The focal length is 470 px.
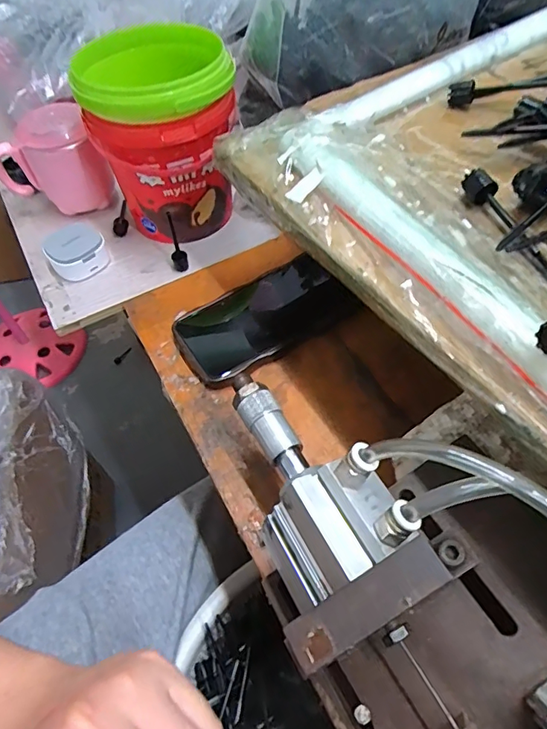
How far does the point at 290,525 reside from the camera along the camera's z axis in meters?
0.240

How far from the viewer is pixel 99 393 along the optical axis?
124.8 centimetres

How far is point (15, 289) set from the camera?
1517 mm

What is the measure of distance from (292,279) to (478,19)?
310mm

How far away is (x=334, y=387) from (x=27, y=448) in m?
0.495

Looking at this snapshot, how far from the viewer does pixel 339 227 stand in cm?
27.1

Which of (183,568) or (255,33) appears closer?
(255,33)

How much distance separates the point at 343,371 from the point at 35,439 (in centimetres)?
51.1

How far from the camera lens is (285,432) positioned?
0.880 feet

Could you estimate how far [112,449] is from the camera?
1.166m

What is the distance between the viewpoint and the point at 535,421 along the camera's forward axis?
192 mm

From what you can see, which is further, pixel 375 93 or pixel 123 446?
pixel 123 446

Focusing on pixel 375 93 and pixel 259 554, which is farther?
pixel 375 93

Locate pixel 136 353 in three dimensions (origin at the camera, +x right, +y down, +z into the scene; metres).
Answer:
(-0.384, -0.032, 1.301)

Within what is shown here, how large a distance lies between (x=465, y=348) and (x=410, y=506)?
7.5 centimetres

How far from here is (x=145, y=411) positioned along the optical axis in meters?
1.192

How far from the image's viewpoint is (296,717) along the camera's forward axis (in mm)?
378

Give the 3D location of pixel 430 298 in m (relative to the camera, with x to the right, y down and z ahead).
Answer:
(0.076, -0.032, 0.227)

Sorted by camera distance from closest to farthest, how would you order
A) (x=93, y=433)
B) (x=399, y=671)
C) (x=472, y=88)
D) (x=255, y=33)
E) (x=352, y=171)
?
(x=399, y=671), (x=352, y=171), (x=472, y=88), (x=255, y=33), (x=93, y=433)

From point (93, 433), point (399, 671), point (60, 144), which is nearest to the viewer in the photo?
point (399, 671)

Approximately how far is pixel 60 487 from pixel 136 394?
1.915 feet

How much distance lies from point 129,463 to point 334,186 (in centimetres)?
103.5

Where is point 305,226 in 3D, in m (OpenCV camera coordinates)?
(0.019, -0.083, 0.282)
